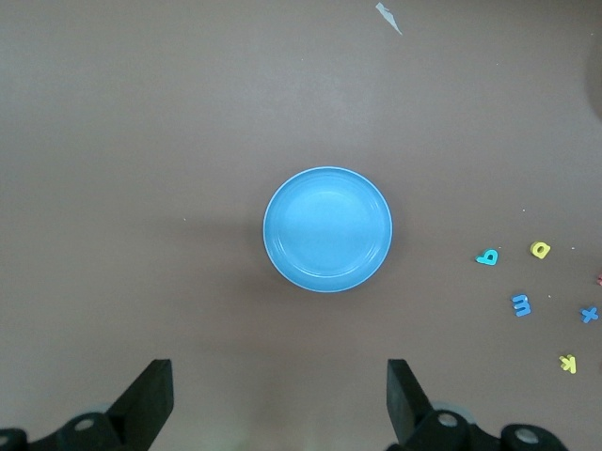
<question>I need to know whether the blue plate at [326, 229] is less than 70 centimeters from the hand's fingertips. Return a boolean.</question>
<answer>true</answer>
